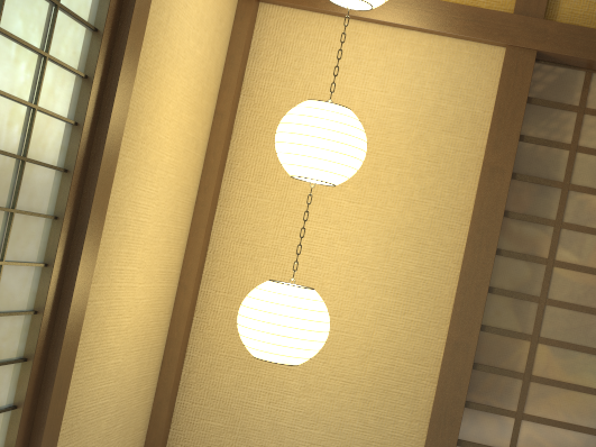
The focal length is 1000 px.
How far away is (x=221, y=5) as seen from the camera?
14.4 feet

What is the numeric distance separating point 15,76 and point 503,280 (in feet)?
8.36

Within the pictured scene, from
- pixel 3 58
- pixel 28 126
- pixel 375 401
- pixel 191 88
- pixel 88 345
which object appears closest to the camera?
pixel 3 58

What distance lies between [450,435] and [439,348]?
387mm

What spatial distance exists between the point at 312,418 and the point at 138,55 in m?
1.92

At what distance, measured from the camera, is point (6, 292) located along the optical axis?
117 inches

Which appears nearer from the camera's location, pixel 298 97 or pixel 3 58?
pixel 3 58

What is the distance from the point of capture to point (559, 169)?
4.53m

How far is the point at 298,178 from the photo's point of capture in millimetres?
3980

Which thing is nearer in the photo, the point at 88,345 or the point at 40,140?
the point at 40,140

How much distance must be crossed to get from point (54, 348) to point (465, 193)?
6.64 feet

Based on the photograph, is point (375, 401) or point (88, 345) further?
point (375, 401)

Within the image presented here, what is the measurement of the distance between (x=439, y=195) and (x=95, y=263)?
1.72 meters

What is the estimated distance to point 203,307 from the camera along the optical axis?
464 cm

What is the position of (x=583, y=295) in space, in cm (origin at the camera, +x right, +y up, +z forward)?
(131, -33, 448)

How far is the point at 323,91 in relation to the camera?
4611mm

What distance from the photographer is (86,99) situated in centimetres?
320

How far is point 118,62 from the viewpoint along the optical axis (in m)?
3.29

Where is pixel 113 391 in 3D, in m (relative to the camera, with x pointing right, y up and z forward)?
(-0.72, -0.66, 4.00)

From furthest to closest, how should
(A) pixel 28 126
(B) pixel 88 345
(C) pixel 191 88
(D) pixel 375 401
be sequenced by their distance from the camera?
(D) pixel 375 401, (C) pixel 191 88, (B) pixel 88 345, (A) pixel 28 126

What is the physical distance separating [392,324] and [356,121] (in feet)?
3.58

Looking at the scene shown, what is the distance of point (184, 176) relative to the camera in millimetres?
4344

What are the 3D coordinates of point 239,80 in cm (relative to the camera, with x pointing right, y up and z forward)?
(-26, 65, 461)
